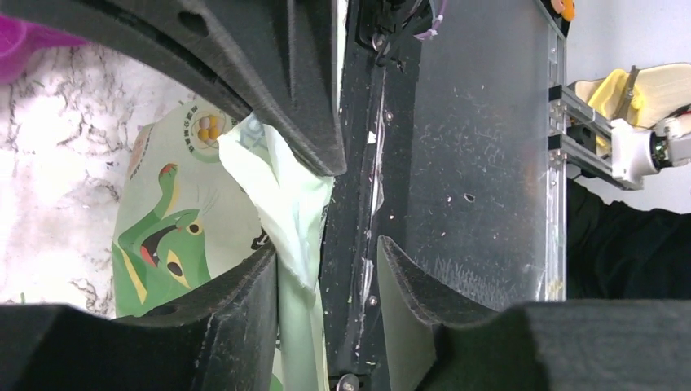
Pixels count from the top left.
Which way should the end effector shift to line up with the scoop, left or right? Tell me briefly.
Left, judging by the image.

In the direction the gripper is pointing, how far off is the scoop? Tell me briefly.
About 15.4 centimeters along the axis.

